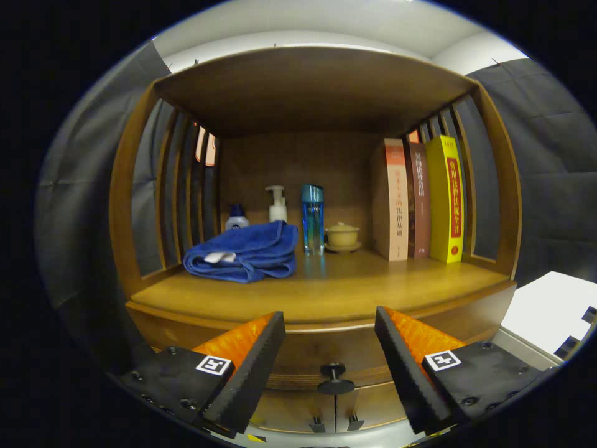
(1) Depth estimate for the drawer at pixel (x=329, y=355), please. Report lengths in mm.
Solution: 157 millimetres
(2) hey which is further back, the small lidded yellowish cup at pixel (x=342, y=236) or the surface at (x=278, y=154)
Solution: the surface at (x=278, y=154)
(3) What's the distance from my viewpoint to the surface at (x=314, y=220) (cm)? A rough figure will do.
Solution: 48 centimetres
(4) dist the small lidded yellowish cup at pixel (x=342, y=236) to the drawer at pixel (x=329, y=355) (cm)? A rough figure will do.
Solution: 32 centimetres
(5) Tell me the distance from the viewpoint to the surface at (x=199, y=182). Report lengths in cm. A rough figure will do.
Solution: 43 centimetres
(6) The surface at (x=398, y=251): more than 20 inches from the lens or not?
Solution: no
